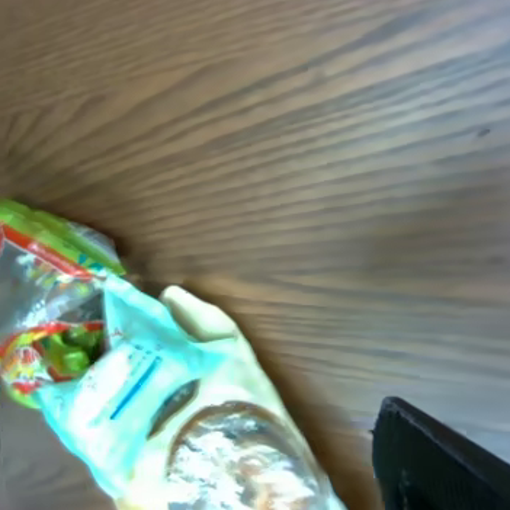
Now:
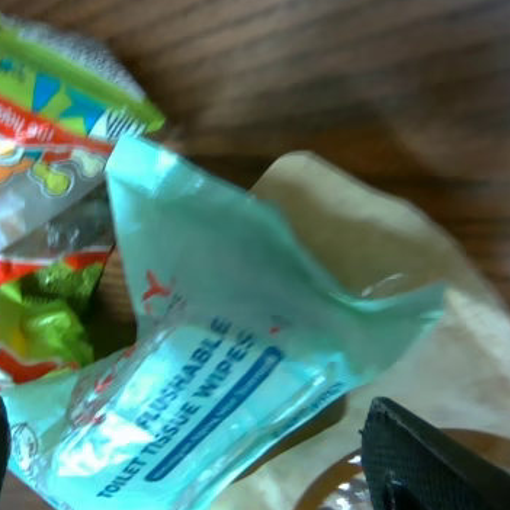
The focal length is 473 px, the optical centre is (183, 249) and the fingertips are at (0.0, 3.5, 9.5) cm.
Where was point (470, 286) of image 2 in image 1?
[239, 341]
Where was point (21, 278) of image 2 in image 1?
[63, 331]
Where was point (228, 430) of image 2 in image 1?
[137, 395]
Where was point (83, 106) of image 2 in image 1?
[96, 264]
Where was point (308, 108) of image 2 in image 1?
[184, 266]
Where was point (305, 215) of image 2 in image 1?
[177, 310]
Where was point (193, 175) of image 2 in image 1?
[133, 292]
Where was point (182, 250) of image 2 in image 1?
[125, 320]
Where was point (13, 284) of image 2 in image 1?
[59, 334]
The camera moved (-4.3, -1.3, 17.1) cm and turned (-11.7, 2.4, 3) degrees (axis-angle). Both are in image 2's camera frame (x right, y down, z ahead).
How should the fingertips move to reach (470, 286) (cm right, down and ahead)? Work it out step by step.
In image 1: (239, 341)
Lens distortion: small
Corrected for the turn = (239, 341) rotated by (11.7, -2.4, -3) degrees = (220, 241)
Shift in x = 220 - 470 = -250 px
Pixels from centre = 220 - 183 = 37 px
Depth = (focal length × move right - pixels from centre × move ahead) / shift = (473 × (-4.3) - 37 × 17.1) / (-250) = (-2033.9 - 632.7) / (-250) = -2666.6 / (-250) = 10.7 cm
Right of the camera = (x - centre x) × depth / focal length = (470 - 183) × 10.7 / 473 = 6.5 cm
Down from the camera = (y - centre y) × depth / focal length = (286 - 249) × 10.7 / 473 = 0.8 cm
From the fingertips = (right, down, depth) - fingertips = (6.5, 0.8, 10.7) - (0.0, 3.5, 9.5) = (6.5, -2.7, 1.2) cm
If I closed now, would that point be between the fingertips? no
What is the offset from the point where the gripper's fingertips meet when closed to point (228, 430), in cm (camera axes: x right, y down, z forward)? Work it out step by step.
In image 1: (137, 395)
Lens distortion: small
Corrected for the turn = (137, 395) rotated by (11.7, -2.4, -3) degrees = (124, 297)
Shift in y = 297 - 430 = -133 px
Pixels from centre = 297 - 249 = 48 px
Depth = (focal length × move down - pixels from centre × move ahead) / shift = (473 × (-1.3) - 48 × 17.1) / (-133) = (-614.9 - 820.8) / (-133) = -1435.7 / (-133) = 10.8 cm
Right of the camera = (x - centre x) × depth / focal length = (228 - 183) × 10.8 / 473 = 1.0 cm
Down from the camera = (y - centre y) × depth / focal length = (430 - 249) × 10.8 / 473 = 4.1 cm
From the fingertips = (right, down, depth) - fingertips = (1.0, 4.1, 10.8) - (0.0, 3.5, 9.5) = (1.0, 0.6, 1.3) cm
If I closed now, would that point be between the fingertips? maybe
